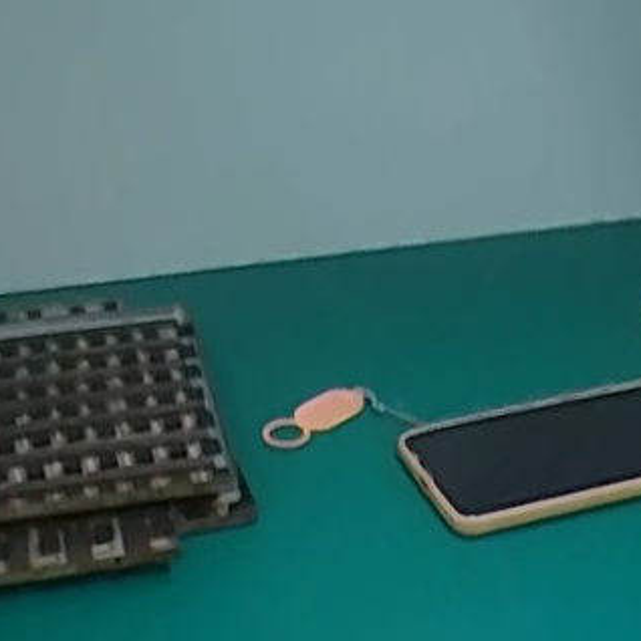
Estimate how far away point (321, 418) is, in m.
0.577
